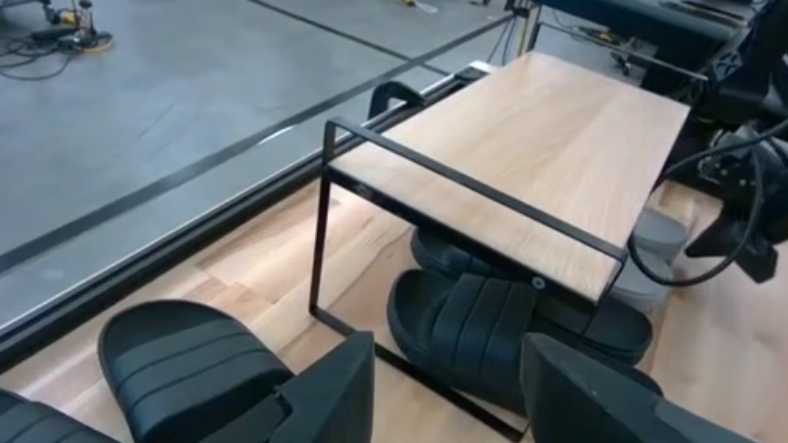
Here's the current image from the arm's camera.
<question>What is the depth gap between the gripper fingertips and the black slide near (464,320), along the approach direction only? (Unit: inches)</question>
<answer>10.5 inches</answer>
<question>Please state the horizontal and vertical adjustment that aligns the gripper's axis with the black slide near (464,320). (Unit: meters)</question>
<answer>right by 0.036 meters, down by 0.122 meters</answer>
